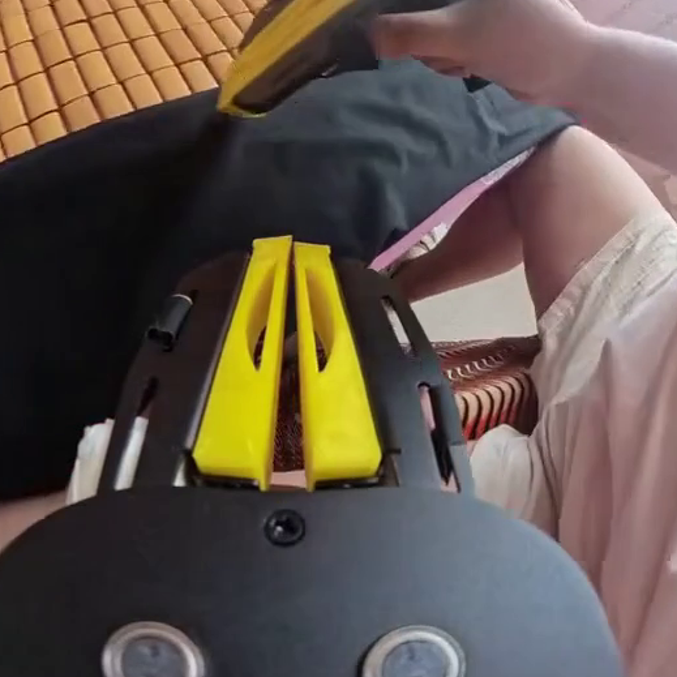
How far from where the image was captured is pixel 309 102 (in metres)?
0.251

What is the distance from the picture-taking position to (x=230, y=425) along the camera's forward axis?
7.2 cm

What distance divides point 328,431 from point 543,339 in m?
0.375

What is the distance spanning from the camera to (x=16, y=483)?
172mm

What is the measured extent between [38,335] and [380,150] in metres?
0.289

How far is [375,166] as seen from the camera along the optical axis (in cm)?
27.4

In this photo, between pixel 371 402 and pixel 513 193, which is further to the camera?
pixel 513 193

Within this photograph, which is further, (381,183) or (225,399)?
(381,183)

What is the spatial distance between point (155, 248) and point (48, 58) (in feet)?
0.650

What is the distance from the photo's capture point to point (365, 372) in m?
0.084

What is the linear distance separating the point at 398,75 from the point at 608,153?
0.363 metres

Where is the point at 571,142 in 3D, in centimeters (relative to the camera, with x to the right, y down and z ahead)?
(37.4, -27.3, 44.9)

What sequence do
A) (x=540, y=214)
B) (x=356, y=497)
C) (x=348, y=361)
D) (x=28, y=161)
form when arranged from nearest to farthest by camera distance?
(x=356, y=497) < (x=348, y=361) < (x=28, y=161) < (x=540, y=214)

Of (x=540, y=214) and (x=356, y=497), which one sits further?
(x=540, y=214)

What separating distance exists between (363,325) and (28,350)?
0.680 feet

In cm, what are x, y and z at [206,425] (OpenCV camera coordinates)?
(-2.6, 1.8, 7.1)

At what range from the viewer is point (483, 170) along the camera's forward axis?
0.348 m

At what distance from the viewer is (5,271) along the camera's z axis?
0.164m

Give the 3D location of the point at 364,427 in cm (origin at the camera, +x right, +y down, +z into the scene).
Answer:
(0.5, 1.8, 7.5)

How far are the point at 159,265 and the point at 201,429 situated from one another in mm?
172

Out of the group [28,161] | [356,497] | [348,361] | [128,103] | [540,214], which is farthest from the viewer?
[540,214]

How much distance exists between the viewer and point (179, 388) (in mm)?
74

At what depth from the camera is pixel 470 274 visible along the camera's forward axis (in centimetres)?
69.7
